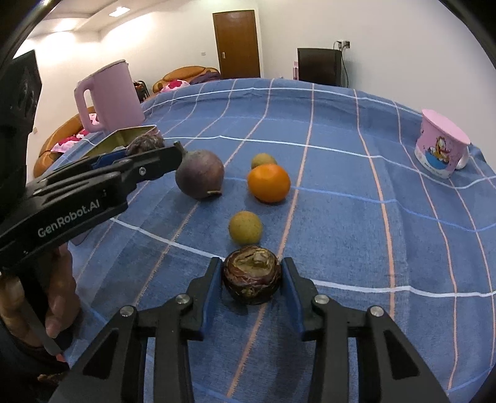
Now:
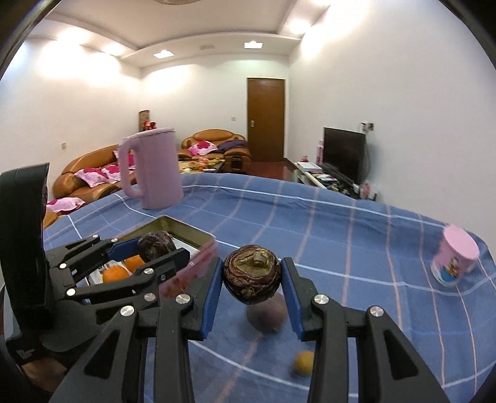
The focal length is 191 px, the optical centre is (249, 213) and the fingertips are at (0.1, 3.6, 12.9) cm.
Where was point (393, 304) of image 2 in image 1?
[369, 173]
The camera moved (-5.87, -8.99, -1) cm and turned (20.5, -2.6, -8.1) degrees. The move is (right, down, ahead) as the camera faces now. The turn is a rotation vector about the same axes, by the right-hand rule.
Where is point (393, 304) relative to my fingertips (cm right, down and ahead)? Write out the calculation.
Same point in image 1: (369, 173)
Lens distortion: too large to triangulate
Depth by eye ≈ 19.3 cm
Right of the camera ≈ 20.7 cm
Down from the camera ≈ 13.1 cm
Offset = (right, down, depth) - fingertips = (20.7, 13.1, 19.3) - (0.1, 3.6, 12.9) = (20.6, 9.5, 6.4) cm
Between the fingers? no
